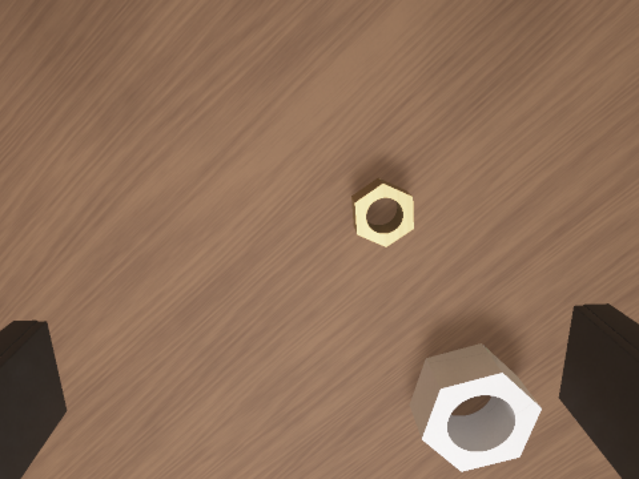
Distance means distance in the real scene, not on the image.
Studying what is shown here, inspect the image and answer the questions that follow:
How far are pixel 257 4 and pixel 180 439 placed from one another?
16.9 centimetres

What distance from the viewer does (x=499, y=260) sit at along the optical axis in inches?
7.28

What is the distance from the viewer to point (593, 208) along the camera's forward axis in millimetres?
180

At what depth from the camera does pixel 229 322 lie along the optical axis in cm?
18.7

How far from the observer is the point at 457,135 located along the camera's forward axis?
0.169 meters

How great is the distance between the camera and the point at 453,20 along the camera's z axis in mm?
158

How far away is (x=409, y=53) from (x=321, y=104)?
0.032 m

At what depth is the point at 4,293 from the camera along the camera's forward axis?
178 mm

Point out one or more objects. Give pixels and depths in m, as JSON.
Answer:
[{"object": "nut", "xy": [389, 228], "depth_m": 0.172}]

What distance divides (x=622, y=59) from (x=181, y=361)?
0.615ft

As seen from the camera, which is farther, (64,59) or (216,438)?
(216,438)

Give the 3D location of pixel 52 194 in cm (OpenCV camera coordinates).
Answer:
(-9.3, -1.6, 16.8)

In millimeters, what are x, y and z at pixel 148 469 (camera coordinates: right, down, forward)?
(-73, 98, 207)

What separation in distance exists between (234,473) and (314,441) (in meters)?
0.038

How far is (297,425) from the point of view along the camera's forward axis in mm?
203

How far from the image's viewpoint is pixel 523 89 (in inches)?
6.54

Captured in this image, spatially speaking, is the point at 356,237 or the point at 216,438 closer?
the point at 356,237
